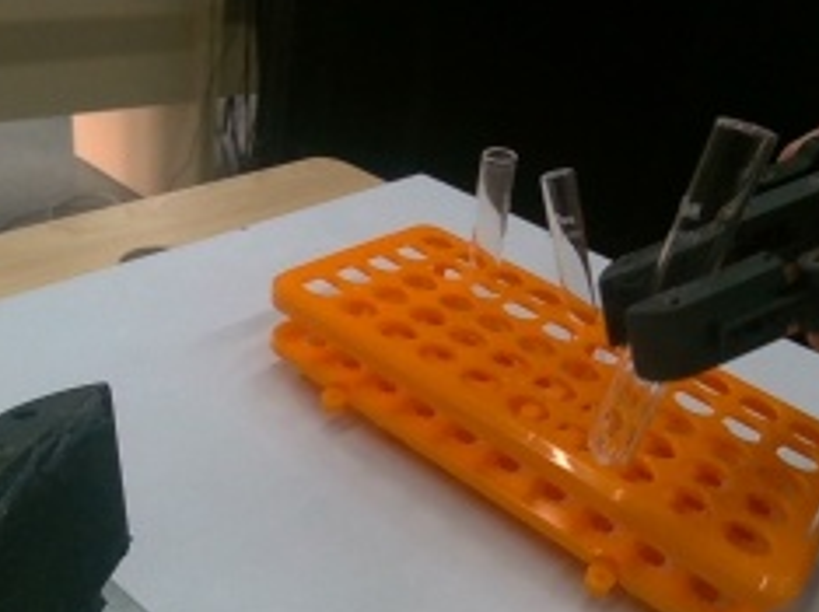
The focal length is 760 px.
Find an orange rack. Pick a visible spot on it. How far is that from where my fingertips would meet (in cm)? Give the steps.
Where the fingertips would meet: at (462, 415), depth ~ 11.2 cm
Orange rack: at (442, 347), depth ~ 32.4 cm
Ahead = object depth - fingertip depth = 32.4 - 11.2 = 21.2 cm
Right of the fingertips ~ 1.0 cm
Down from the fingertips ~ -2.5 cm
Straight-line distance = sqrt(ahead**2 + right**2 + down**2) = sqrt(21.2**2 + 1.0**2 + (-2.5)**2) = 21.4 cm
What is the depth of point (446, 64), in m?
1.287
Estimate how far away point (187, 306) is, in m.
0.405
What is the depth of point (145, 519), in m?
0.284
